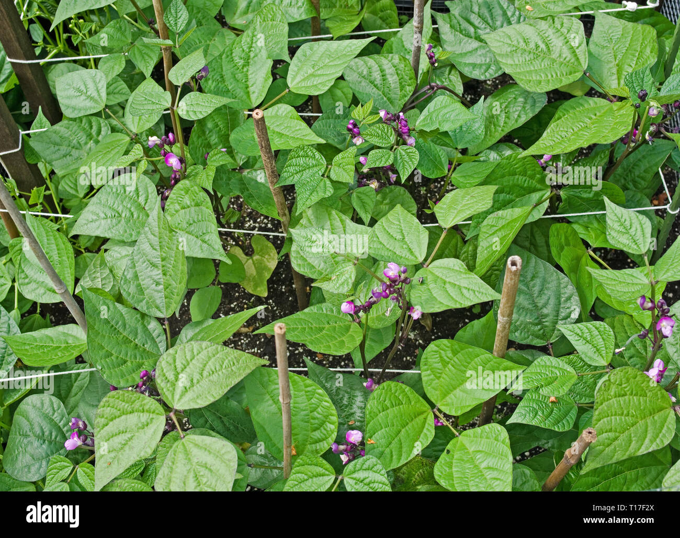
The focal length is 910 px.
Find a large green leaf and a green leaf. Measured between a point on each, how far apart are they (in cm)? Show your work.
Large green leaf: pixel (156, 269), depth ~ 89.7 cm
Green leaf: pixel (584, 125), depth ~ 97.8 cm
Gap across the image ~ 47.2 cm
Depth gap = 97.8 - 89.7 = 8.1 cm
Total distance = sqrt(gap across the image**2 + depth gap**2) = sqrt(47.2**2 + 8.1**2) = 47.9 cm
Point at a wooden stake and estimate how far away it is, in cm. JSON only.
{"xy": [278, 195], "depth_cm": 99.3}
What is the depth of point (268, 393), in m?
0.861
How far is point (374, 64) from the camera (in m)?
1.064
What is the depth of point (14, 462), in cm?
94.0
